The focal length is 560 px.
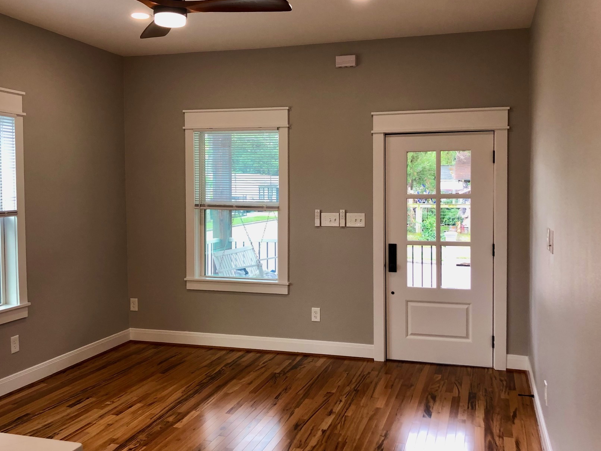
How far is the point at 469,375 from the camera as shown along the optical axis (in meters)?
4.42

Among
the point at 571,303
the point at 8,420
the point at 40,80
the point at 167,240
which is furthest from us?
the point at 167,240

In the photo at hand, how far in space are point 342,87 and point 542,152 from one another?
1.87m

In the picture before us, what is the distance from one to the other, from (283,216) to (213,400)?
5.66 ft

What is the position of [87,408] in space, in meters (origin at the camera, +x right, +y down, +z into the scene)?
(-1.43, 1.23, 3.76)

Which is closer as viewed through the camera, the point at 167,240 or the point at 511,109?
the point at 511,109

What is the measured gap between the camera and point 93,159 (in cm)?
488

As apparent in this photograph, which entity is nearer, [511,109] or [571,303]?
[571,303]

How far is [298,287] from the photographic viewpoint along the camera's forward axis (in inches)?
196

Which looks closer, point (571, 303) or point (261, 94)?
point (571, 303)

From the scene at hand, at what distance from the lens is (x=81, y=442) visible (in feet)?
10.5

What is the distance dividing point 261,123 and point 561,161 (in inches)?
114

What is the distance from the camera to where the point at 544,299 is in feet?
10.8

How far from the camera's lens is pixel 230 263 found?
17.1 ft

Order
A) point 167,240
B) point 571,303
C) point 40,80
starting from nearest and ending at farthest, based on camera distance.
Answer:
point 571,303 → point 40,80 → point 167,240

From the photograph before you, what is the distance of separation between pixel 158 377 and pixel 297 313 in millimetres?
1307

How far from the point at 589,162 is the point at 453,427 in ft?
7.02

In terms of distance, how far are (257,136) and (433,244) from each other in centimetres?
181

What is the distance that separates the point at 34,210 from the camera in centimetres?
422

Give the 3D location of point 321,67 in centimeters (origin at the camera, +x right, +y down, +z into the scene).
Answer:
(18, -137, 480)

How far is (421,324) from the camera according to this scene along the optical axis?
15.5 ft

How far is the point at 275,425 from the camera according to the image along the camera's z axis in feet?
11.5

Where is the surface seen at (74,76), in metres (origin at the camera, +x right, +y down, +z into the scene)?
(-1.90, -1.25, 4.64)
